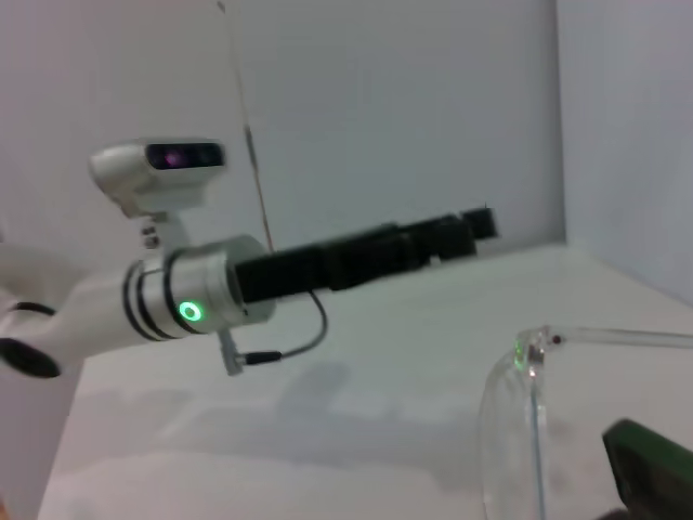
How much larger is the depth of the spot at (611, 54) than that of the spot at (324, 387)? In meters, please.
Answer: The distance from the camera to the spot at (611, 54) minus the distance to the spot at (324, 387) comes out to 0.115 m.
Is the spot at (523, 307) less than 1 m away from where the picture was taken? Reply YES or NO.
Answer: YES
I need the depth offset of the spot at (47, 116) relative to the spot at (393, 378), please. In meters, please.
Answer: The depth offset of the spot at (47, 116) relative to the spot at (393, 378) is 0.096 m.
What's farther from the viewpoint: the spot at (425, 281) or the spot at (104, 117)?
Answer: Between the spot at (425, 281) and the spot at (104, 117), the more distant from the lens is the spot at (425, 281).
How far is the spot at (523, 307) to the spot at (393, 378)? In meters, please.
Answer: Going straight from the spot at (523, 307) to the spot at (393, 378) covers 0.196 m.
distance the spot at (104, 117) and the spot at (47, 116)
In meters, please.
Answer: The distance of the spot at (104, 117) from the spot at (47, 116) is about 0.056 m.
